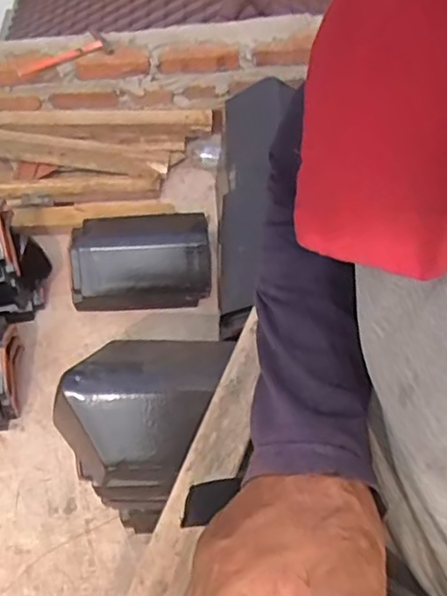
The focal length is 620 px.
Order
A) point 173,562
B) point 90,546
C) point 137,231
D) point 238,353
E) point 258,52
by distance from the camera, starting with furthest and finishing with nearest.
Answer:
point 258,52 → point 137,231 → point 90,546 → point 238,353 → point 173,562

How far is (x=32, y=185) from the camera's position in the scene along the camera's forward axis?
68.04 inches

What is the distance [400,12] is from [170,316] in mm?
1388

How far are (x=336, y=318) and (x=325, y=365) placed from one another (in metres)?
0.028

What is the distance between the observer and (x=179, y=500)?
80.4 cm

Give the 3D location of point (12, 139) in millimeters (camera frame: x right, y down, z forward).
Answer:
(-602, -454, 1673)

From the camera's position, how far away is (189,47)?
5.414 feet

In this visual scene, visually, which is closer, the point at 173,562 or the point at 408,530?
the point at 408,530

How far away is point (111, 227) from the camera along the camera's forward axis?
58.30 inches

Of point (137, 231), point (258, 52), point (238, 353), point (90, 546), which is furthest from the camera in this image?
point (258, 52)

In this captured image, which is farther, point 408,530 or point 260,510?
point 408,530

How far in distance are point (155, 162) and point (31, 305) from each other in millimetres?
566

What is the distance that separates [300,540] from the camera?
27.7 centimetres

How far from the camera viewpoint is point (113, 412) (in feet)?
3.102

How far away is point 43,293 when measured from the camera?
60.81 inches

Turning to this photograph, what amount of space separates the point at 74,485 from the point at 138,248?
1.812 feet

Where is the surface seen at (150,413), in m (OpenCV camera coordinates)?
(-0.113, 0.173, 0.934)

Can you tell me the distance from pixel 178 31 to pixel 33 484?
121.4cm

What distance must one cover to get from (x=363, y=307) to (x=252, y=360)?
655 millimetres

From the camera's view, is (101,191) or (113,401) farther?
(101,191)

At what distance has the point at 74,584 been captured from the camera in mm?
1237

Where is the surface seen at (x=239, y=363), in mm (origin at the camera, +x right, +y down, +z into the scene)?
(20, 95, 926)

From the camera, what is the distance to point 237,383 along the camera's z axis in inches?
35.60
